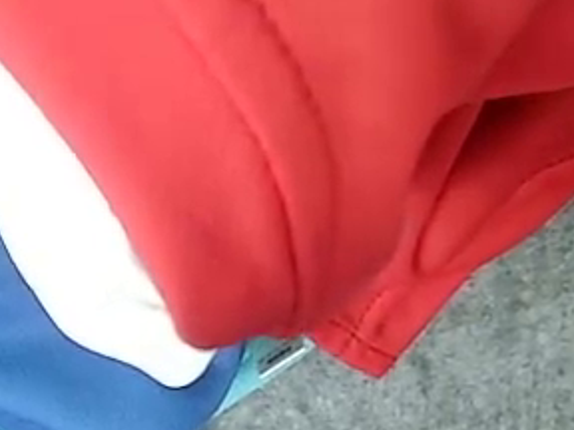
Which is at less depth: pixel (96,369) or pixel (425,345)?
pixel (96,369)
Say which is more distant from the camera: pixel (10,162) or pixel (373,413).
pixel (373,413)
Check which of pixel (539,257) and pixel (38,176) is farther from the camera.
pixel (539,257)
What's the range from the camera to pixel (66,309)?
about 15.1 cm
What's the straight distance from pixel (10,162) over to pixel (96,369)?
about 7.7 cm
